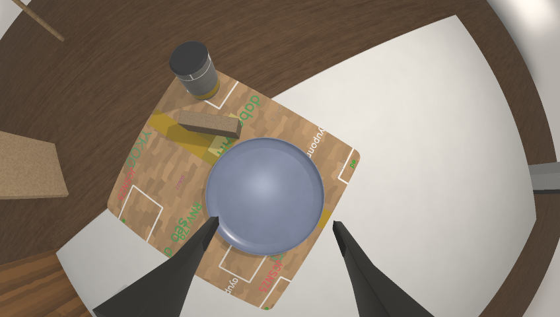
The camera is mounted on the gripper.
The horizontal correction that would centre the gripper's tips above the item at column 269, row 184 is 0.6 cm.
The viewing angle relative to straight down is 7 deg.
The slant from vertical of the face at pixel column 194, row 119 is 90 deg.
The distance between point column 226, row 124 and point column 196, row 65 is 11.0 cm.
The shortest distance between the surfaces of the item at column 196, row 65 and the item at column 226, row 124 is 4.0 cm.
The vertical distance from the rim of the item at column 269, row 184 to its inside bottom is 1.4 cm.
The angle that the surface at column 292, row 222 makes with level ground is 0 deg.
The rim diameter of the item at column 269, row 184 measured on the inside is 21.6 cm.
